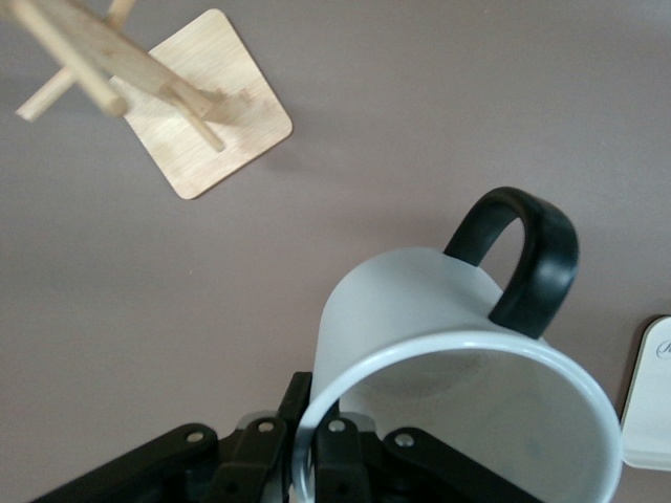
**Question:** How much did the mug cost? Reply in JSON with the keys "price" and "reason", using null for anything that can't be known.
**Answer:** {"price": null, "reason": "The photo can't show what it cost."}

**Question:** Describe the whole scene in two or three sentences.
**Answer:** A black gripper is at the rim of a white mug with a black handle, above a plain grey-brown surface. At the upper left is a light wooden stand with pegs and a square base with rounded corners. Part of a white object with rounded corners shows at the right edge.

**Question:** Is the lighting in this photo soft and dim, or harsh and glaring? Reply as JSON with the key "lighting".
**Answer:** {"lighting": "soft and dim"}

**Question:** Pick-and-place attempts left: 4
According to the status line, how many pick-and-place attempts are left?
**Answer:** 4 attempts

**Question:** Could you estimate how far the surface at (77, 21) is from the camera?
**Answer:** It's roughly 0.213 m from the lens.

